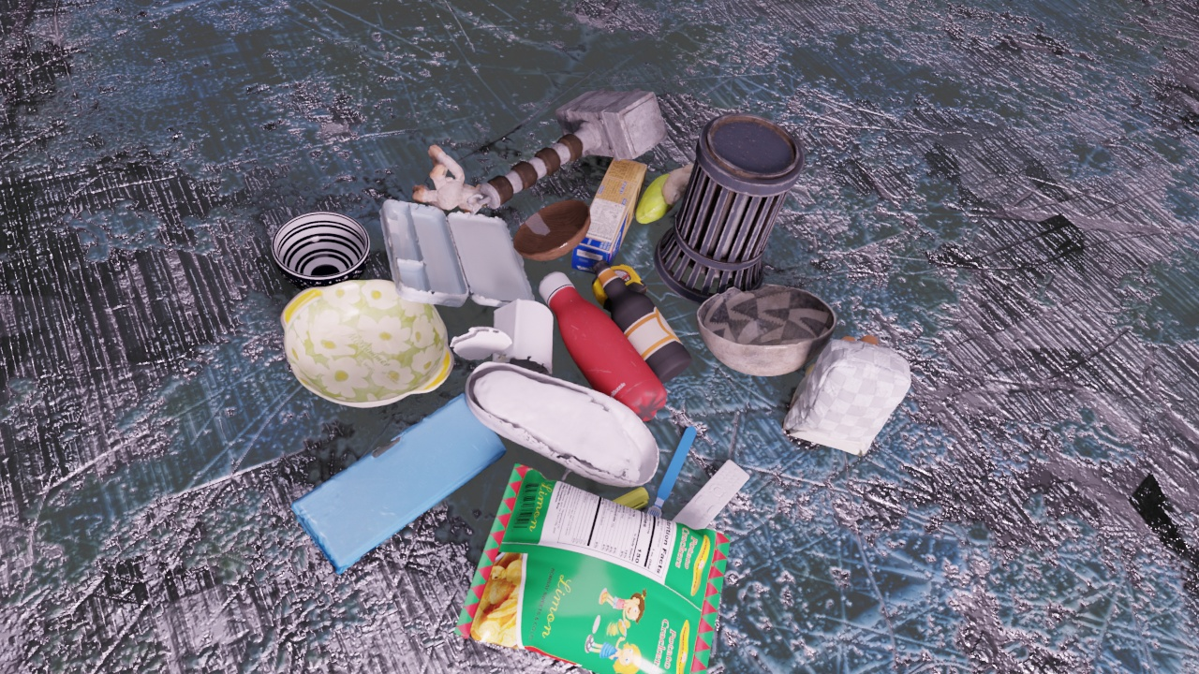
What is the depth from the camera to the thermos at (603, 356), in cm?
110.1
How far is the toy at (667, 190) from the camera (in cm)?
127.9
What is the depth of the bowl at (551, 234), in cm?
118.2
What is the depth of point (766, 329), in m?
1.091
